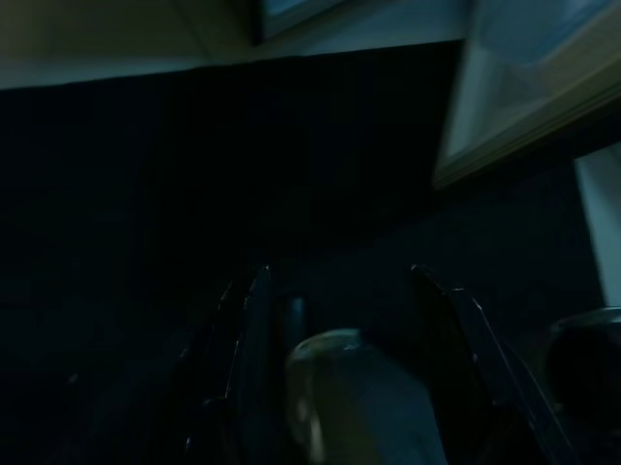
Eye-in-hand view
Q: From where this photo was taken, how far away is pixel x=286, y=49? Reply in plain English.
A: In camera coordinates, pixel x=286, y=49 has a depth of 75.8 centimeters.
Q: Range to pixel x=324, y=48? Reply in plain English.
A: The distance between the lens and pixel x=324, y=48 is 76.2 centimeters.
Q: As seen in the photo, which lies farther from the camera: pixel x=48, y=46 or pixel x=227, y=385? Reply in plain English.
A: In this photo, of pixel x=48, y=46 and pixel x=227, y=385, the more distant one is pixel x=48, y=46.
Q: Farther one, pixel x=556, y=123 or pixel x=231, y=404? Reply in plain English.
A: Ranking pixel x=556, y=123 and pixel x=231, y=404 by depth, the farther comes out as pixel x=556, y=123.
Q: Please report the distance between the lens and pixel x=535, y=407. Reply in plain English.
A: From the look of it, pixel x=535, y=407 is 6.2 centimeters from the camera.
